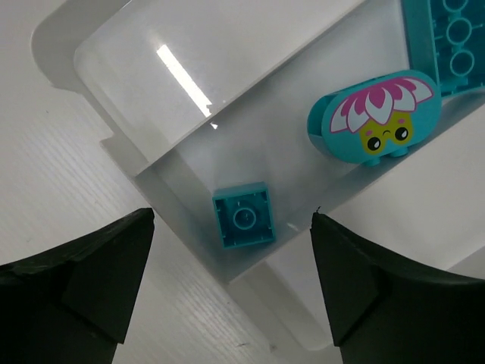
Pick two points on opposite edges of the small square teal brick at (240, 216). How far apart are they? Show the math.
Actual size ≈ 3.1 cm
Edge pixels: (217, 220), (270, 211)
Apparent size = √((270 − 217)² + (220 − 211)²) = 54 px
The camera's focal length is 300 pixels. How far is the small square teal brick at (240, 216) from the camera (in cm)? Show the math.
Depth = focal length × actual size ÷ apparent size = 300 × 3.1 ÷ 54 = 17.2 cm
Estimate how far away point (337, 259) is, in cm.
10.6
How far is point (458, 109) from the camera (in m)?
0.163
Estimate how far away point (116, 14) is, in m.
0.165
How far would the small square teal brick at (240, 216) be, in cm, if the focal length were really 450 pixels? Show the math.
Depth = focal length × actual size ÷ apparent size = 450 × 3.1 ÷ 54 = 25.8 cm
